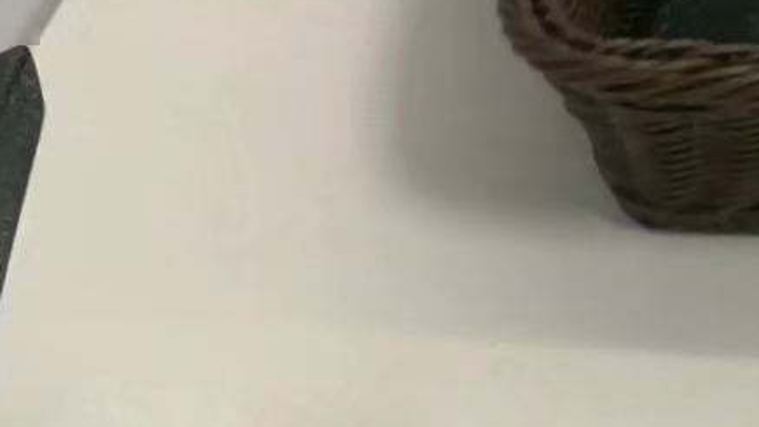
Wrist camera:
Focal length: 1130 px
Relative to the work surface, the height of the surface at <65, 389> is 0.0 centimeters.
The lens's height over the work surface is 28.7 centimeters.
